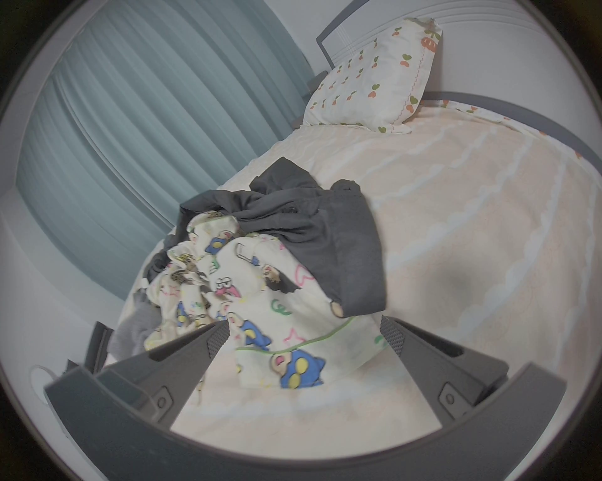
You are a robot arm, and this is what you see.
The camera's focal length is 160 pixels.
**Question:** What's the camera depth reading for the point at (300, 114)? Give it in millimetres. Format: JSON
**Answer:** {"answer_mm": 1114}

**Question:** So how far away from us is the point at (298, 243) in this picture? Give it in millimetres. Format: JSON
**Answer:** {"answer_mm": 168}

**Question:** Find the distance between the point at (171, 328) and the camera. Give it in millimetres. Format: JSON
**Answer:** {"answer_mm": 194}

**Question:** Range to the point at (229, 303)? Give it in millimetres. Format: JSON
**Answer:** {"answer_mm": 168}

